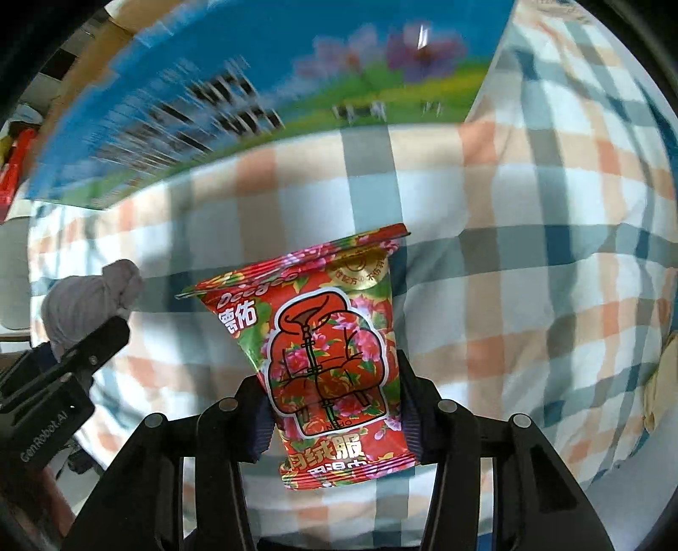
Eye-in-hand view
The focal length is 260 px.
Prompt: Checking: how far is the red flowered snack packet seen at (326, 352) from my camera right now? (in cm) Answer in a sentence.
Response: I'd say 9 centimetres.

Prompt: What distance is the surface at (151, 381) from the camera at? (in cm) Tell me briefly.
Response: Maybe 16 centimetres.

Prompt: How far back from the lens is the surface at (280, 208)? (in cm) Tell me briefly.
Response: Close to 14 centimetres.

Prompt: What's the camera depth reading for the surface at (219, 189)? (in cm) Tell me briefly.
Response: Approximately 14 centimetres.

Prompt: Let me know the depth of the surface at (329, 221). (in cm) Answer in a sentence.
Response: It's about 13 centimetres away.

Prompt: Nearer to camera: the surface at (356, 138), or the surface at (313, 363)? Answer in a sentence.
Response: The surface at (313, 363) is closer.

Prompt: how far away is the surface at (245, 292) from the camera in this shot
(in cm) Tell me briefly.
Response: 9 centimetres.

